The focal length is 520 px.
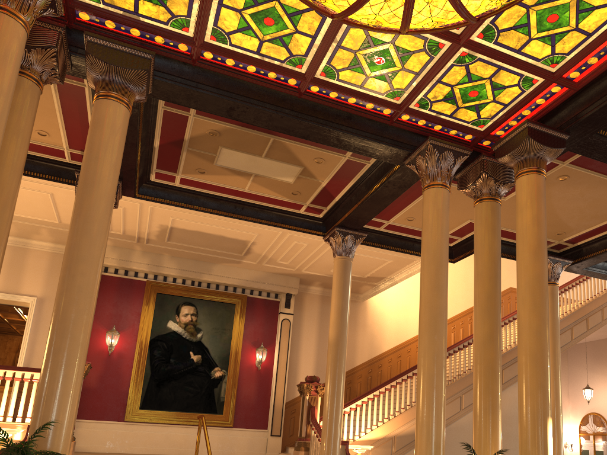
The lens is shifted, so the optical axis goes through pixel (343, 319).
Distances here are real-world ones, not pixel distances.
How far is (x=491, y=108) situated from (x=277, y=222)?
14.9ft

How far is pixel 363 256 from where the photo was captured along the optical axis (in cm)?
1213

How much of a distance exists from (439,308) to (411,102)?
2.54 m

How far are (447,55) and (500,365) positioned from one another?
366 cm

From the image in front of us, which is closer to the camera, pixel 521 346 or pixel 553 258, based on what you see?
pixel 521 346

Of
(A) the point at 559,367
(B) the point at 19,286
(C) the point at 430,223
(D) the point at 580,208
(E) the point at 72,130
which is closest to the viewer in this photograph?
(C) the point at 430,223

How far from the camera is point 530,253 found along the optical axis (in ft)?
19.7

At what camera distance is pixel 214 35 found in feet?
17.8

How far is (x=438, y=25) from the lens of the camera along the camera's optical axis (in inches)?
190

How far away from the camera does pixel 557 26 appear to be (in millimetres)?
5098

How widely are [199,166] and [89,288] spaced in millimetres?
3971

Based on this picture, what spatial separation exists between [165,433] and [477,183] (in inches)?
365

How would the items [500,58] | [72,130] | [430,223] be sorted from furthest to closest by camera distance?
[72,130] > [430,223] > [500,58]

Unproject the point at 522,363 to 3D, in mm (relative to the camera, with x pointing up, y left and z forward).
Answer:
(-496, -2008, 5778)

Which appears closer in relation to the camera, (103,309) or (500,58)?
(500,58)

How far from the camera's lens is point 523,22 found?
508cm

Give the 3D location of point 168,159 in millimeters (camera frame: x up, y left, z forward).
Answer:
(2488, 2777, 8028)

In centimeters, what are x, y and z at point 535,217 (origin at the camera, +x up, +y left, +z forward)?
(120, -224, 608)

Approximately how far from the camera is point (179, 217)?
1048 cm

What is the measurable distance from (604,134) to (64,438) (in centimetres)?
681

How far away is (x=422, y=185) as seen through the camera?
22.4 ft

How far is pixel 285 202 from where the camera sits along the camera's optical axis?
9280 mm
